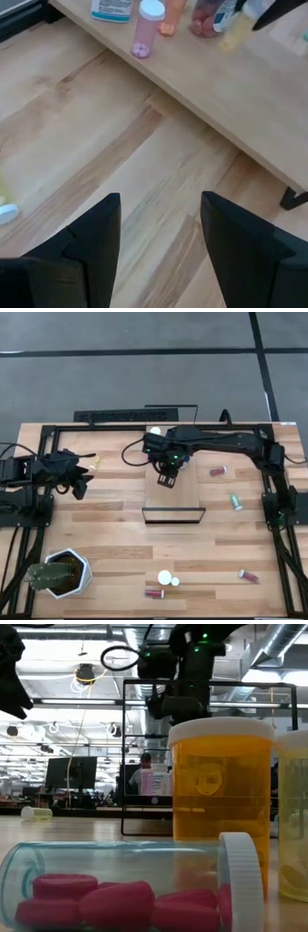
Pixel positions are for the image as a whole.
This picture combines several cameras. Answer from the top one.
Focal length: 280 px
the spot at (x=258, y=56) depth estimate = 39cm
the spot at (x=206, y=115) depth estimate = 32cm
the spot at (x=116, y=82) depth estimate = 36cm
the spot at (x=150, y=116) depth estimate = 35cm
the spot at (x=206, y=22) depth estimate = 36cm
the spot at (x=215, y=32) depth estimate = 37cm
